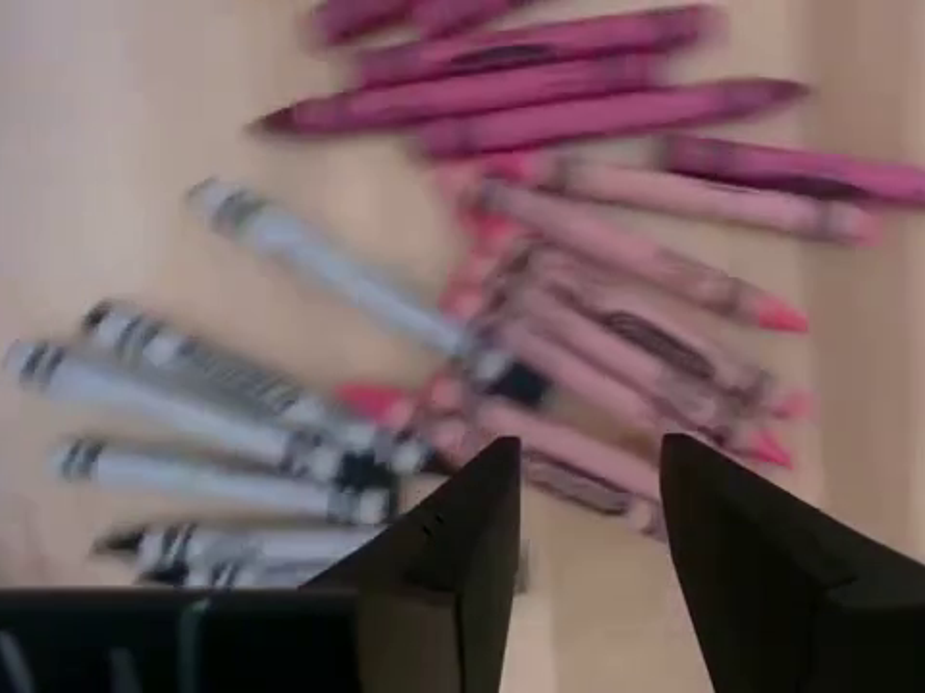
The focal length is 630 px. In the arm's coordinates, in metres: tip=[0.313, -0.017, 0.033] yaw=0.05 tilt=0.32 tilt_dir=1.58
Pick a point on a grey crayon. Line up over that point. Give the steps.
Grey crayon: at (105, 462)
Going straight down, the gripper lands at: (582, 421)
Error right in the picture ≈ -0.116 m
Error up in the picture ≈ -0.010 m
Picture right, in the arm's axes = (cos(yaw), sin(yaw)) = (cos(0.05), sin(0.05)) = (0.999, 0.050)
Picture up, in the arm's axes = (-sin(yaw), cos(yaw)) = (-0.050, 0.999)
Move = error right × picture right + error up × picture up = -0.116 × (0.999, 0.050) + (-0.010) × (-0.050, 0.999) = (-0.115, -0.016) m
Target = tip + move = (0.313, -0.017) + (-0.115, -0.016) = (0.198, -0.033) m
Distance to move = √((-0.115)² + (-0.016)²) = 0.116 m
Lined up already (within 0.02 m)? 0.116 ≥ 0.02, so no
